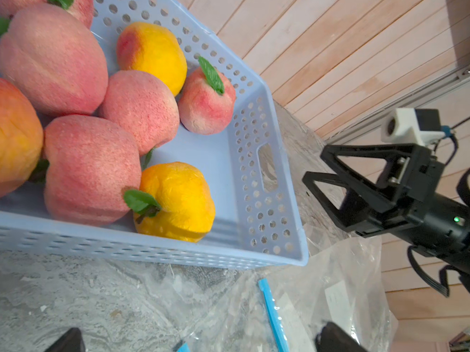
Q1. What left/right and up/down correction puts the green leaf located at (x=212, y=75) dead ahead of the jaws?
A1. Right by 0.4 inches / up by 3.2 inches.

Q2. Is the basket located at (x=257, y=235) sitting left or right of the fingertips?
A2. Right.

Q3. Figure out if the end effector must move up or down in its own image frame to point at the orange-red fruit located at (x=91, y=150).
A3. Up.

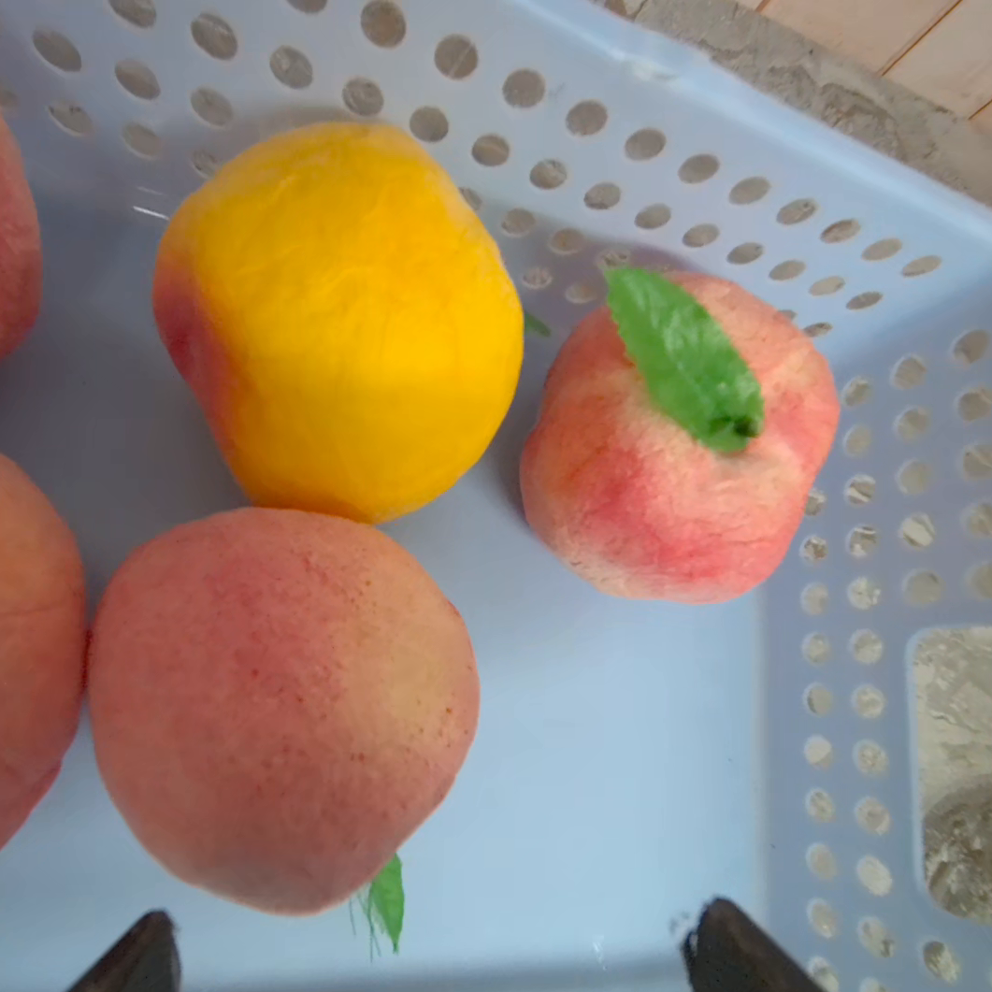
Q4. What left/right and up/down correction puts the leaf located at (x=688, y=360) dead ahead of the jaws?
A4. Right by 2.0 inches / up by 2.6 inches.

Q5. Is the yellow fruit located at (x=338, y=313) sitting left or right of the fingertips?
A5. Left.

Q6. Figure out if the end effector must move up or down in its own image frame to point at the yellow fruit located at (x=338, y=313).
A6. Up.

